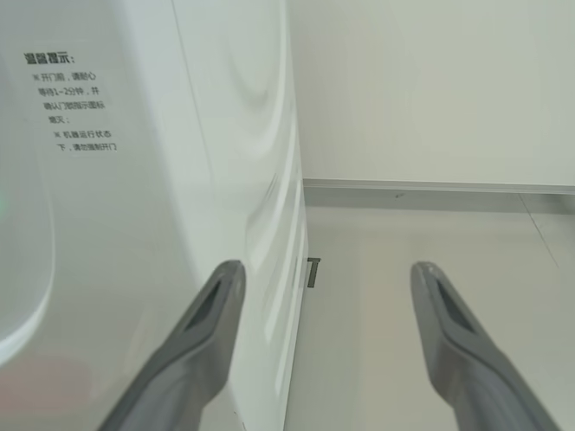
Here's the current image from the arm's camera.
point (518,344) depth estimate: 59 centimeters
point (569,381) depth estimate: 52 centimeters
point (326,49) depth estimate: 72 centimeters
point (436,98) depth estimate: 73 centimeters
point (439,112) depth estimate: 75 centimeters
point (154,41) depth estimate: 20 centimeters
